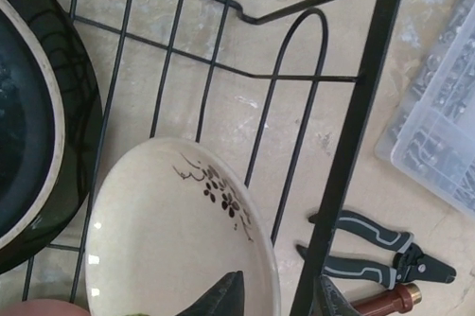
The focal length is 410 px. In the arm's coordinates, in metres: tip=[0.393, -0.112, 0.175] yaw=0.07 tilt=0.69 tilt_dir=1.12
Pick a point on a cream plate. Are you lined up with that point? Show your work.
Cream plate: pixel (177, 234)
Going straight down, the gripper lands at: (244, 241)
Error right in the picture ≈ -0.026 m
Error up in the picture ≈ -0.008 m
Picture right, in the arm's axes = (cos(yaw), sin(yaw)) = (cos(0.07), sin(0.07)) = (0.998, 0.070)
Picture up, in the arm's axes = (-sin(yaw), cos(yaw)) = (-0.070, 0.998)
Move = error right · picture right + error up · picture up = -0.026 · (0.998, 0.070) + (-0.008) · (-0.070, 0.998) = (-0.025, -0.010) m
Goal = tip + move = (0.393, -0.112) + (-0.025, -0.010) = (0.368, -0.122) m
Length of the move = √((-0.025)² + (-0.010)²) = 0.027 m
Lined up (within 0.02 m)? 0.027 ≥ 0.02, so no
